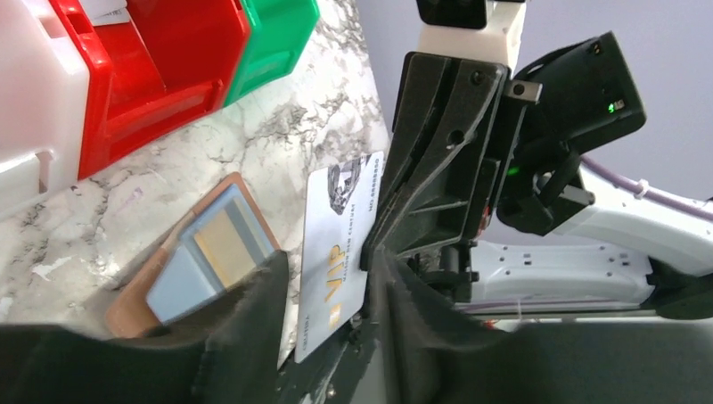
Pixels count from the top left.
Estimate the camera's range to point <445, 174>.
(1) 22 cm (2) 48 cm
(1) 22 cm
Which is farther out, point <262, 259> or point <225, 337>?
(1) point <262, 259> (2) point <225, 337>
(1) point <262, 259>
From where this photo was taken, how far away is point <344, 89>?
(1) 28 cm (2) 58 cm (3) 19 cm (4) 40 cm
(2) 58 cm
